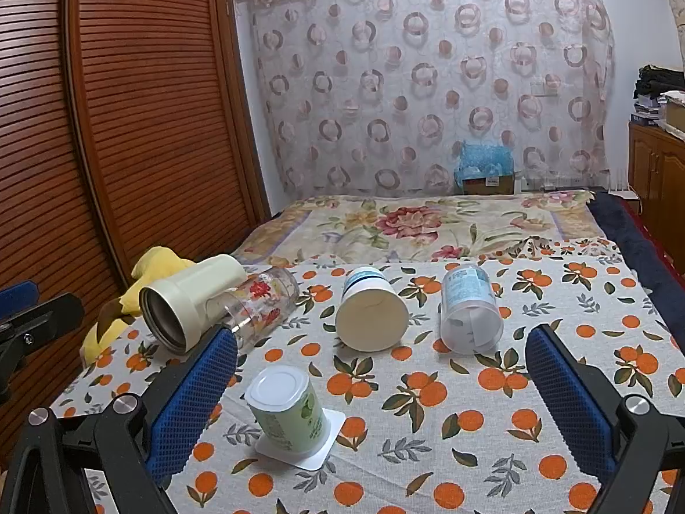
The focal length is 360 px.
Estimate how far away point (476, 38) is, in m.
1.871
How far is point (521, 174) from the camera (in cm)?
209.3
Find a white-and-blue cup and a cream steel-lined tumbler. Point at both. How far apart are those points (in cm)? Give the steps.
White-and-blue cup: pixel (372, 310), depth: about 33.3 cm
Cream steel-lined tumbler: pixel (188, 299), depth: about 35.4 cm
Gap in the image plane: about 20.8 cm
Depth gap = 35.4 - 33.3 = 2.1 cm
Straight-line distance = sqrt(gap in the image plane^2 + depth gap^2) = sqrt(20.8^2 + 2.1^2) = 20.9 cm
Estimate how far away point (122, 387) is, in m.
0.306
